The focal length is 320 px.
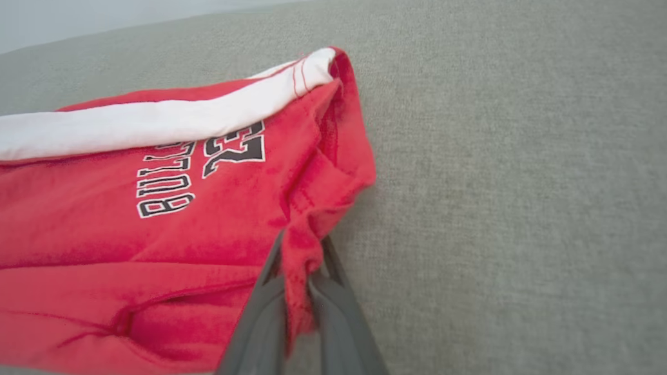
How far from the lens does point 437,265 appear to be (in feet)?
0.35

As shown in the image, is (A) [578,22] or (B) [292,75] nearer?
(B) [292,75]

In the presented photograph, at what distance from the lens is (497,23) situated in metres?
0.19

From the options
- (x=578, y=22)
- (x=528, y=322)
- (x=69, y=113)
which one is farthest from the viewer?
(x=578, y=22)

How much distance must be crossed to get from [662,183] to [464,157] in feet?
0.22

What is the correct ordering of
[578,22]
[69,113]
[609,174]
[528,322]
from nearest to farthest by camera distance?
[528,322], [609,174], [69,113], [578,22]

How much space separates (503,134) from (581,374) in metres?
0.09

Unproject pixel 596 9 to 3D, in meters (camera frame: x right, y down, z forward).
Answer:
(0.149, -0.101, 0.185)

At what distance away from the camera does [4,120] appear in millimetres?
155

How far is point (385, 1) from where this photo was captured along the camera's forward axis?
233mm

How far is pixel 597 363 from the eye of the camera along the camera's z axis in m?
0.09

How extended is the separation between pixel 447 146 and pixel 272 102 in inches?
3.00

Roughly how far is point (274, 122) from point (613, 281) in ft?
0.43

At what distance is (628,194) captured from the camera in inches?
4.47

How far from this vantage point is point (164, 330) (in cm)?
10.0

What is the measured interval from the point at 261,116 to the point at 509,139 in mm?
103

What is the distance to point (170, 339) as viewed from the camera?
9.9 centimetres

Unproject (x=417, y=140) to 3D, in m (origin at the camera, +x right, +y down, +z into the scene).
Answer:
(0.036, -0.020, 0.140)

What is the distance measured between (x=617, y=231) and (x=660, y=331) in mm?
32

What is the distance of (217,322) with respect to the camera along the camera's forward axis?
9.7 centimetres

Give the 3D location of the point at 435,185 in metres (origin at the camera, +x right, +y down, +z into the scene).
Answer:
(0.040, 0.000, 0.126)

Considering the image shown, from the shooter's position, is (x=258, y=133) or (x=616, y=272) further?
(x=258, y=133)

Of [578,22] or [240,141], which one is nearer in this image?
[240,141]
